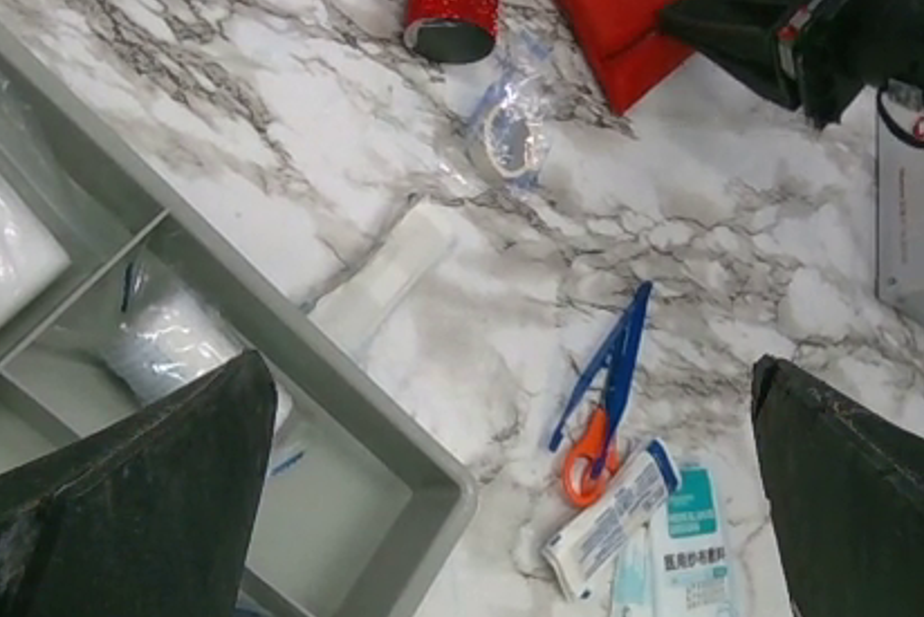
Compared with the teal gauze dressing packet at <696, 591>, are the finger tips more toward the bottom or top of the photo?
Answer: The finger tips are nearer the top of the photo than the teal gauze dressing packet at <696, 591>.
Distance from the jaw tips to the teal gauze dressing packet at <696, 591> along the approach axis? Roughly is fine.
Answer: I'd say 70mm.
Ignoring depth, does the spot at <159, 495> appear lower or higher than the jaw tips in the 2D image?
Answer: The spot at <159, 495> is lower in the 2D image.
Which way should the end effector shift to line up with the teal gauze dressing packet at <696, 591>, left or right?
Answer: Right, I think.
